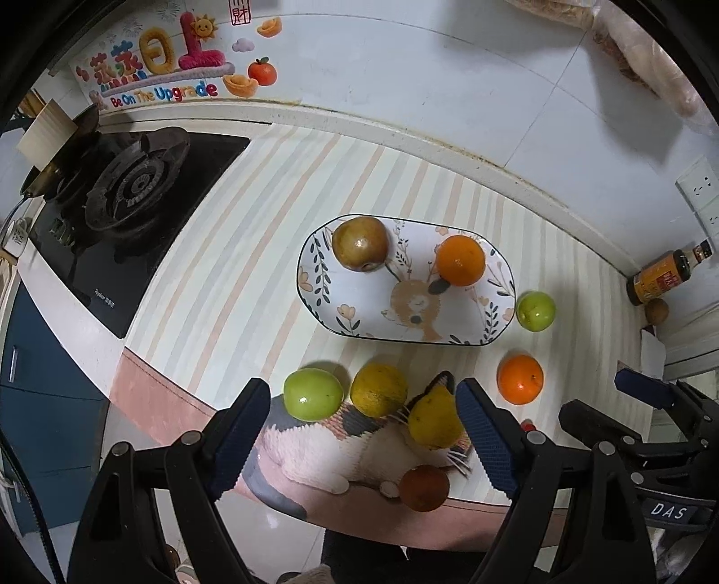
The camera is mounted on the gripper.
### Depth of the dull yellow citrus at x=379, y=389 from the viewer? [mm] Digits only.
250

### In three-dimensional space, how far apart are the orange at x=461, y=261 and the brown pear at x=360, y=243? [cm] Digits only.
11.9

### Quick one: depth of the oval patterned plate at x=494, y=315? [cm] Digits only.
32.7

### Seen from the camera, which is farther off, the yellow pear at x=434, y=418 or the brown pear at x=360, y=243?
brown pear

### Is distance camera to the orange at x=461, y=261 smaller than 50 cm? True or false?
True

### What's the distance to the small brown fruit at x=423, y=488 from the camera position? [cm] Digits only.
22.9

